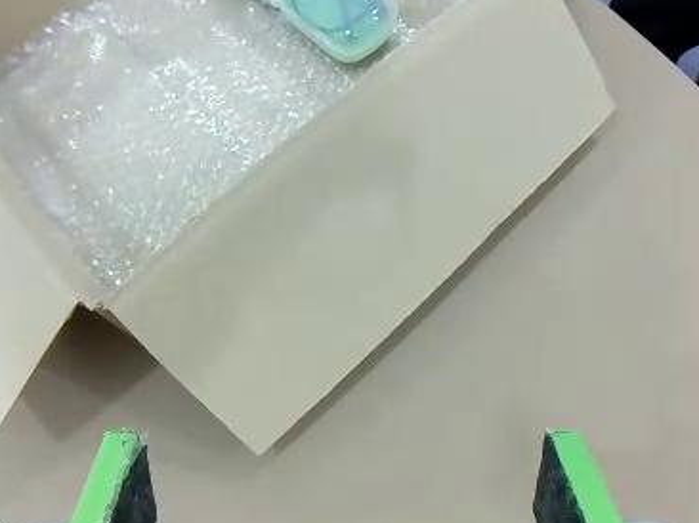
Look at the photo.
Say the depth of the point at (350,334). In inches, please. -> 15.7
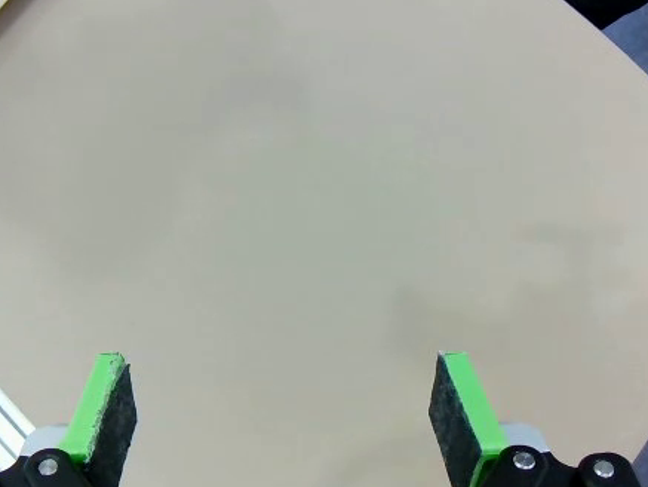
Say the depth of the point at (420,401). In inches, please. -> 15.3
